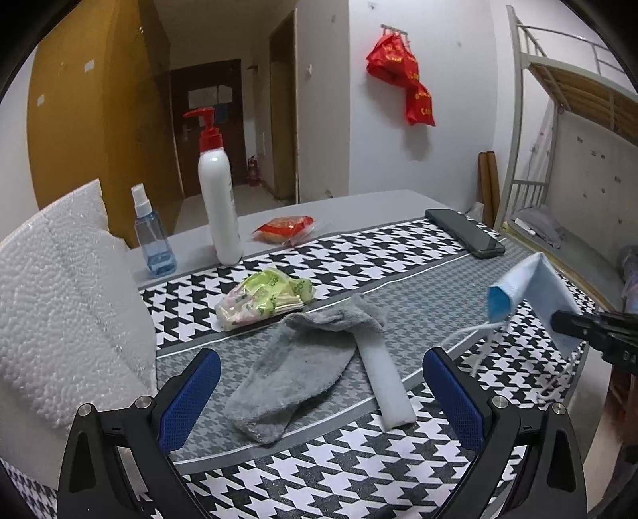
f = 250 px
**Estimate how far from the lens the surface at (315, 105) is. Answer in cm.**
Roughly 138.1 centimeters from the viewpoint.

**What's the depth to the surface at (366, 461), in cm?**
It's 12.2 centimeters away.

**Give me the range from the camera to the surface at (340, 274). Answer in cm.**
Roughly 28.5 centimeters from the viewpoint.

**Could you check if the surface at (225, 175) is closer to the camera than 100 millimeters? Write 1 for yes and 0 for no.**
0

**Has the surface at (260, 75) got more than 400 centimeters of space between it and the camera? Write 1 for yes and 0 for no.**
0

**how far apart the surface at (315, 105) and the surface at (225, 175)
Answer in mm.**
Looks like 1550 millimeters.

